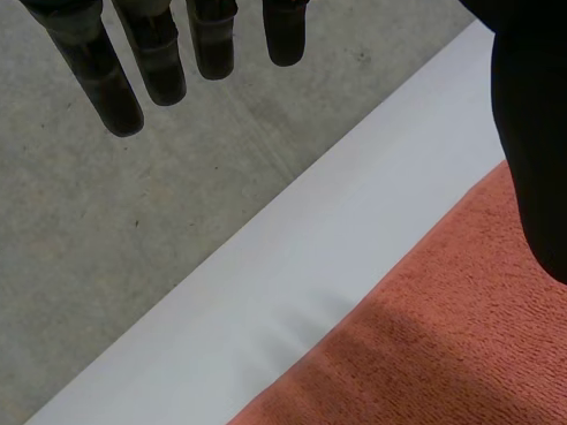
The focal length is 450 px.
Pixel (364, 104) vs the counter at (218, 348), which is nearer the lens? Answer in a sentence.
That would be the counter at (218, 348).
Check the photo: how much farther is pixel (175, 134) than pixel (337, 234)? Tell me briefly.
Roughly 19.7 cm.
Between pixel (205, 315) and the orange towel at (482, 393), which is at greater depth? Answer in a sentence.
That's pixel (205, 315).
